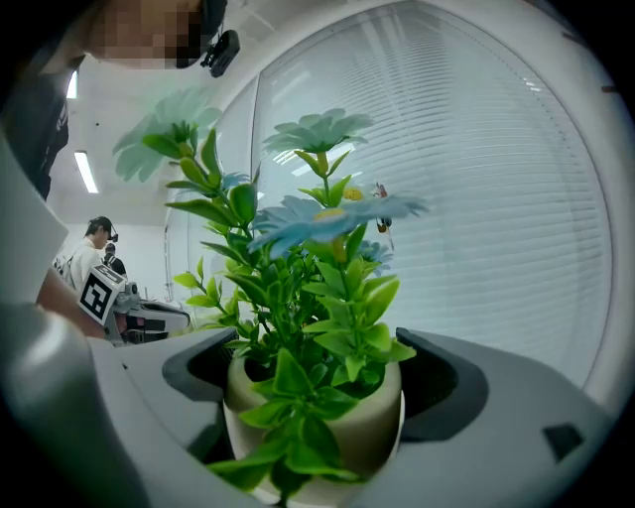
From the camera's point of view, is the point at (425, 201) more than 52 cm away? -> No.
What's the depth of the point at (451, 222) in this frame? [centimetres] Round it. -> 20 cm, roughly.
the point at (356, 154) or the point at (435, 144) nearer to camera -> It's the point at (435, 144).
How far does the camera sit from the point at (403, 250)? [centimetres] Round it. -> I'd estimate 25 cm.
The point at (405, 303) — depth? [centimetres] Round it. -> The camera is 25 cm from the point at (405, 303).
Camera-to-point at (377, 129) range? [centimetres] Round it. -> Approximately 26 cm.
Using depth, how far is the point at (403, 250) from the point at (451, 222)? [centimetres] Round it. -> I get 10 cm.
I want to know how far the point at (435, 144) is from the point at (356, 154). [centimetres] Round it. -> My estimate is 16 cm.
